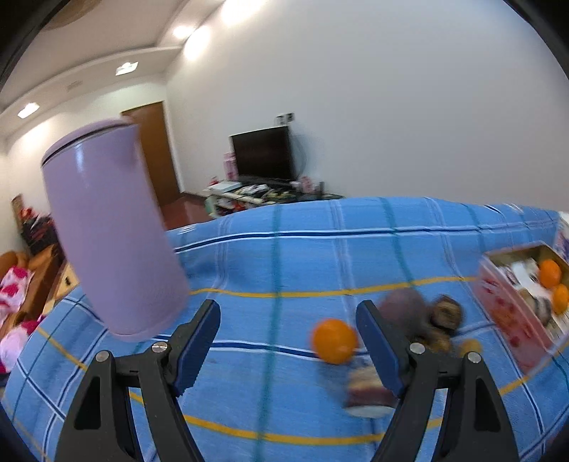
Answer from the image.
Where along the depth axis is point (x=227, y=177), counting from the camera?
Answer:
about 2.396 metres
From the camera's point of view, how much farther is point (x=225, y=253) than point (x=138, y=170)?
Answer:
about 0.110 metres
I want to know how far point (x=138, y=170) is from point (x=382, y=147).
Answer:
about 1.360 metres
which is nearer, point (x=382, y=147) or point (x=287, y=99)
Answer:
point (x=382, y=147)
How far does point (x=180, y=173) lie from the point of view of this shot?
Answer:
about 3.801 metres
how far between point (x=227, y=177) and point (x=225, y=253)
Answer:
about 2.339 metres
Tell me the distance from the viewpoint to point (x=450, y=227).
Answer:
about 0.254 metres
